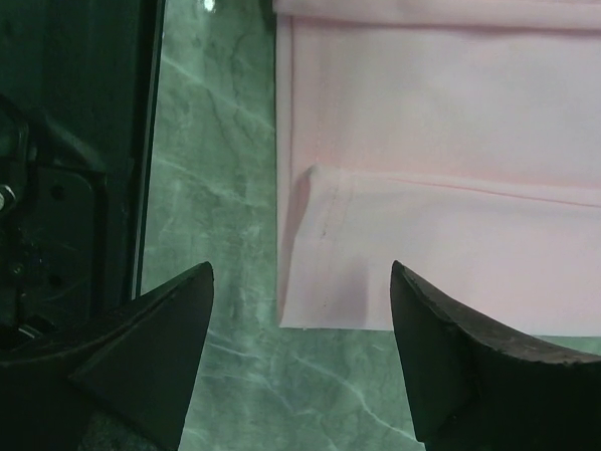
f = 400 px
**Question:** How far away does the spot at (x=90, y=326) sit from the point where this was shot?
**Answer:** Approx. 8.9 centimeters

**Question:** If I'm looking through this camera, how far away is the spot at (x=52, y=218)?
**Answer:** Approx. 17.2 centimeters

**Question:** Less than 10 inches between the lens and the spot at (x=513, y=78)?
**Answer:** Yes

